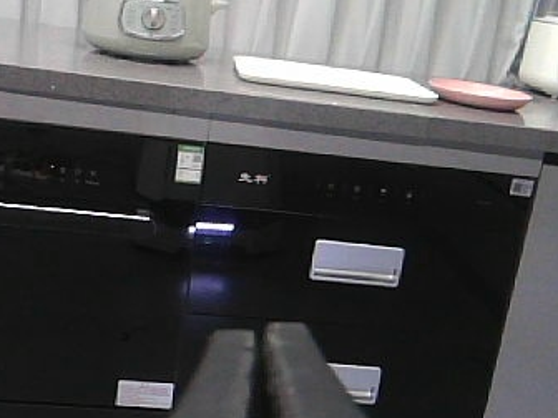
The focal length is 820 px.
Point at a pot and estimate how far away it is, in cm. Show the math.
Pixel: (151, 20)
Opposite edges: (81, 11), (208, 29)
Apparent size = sqrt((208 - 81)**2 + (29 - 11)**2) = 128 px
Actual size ~ 23.9 cm
Depth = focal length * actual size / apparent size = 820 * 23.9 / 128 = 153.1 cm
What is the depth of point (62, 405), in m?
1.466
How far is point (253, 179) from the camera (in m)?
1.398
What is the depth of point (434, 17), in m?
1.988
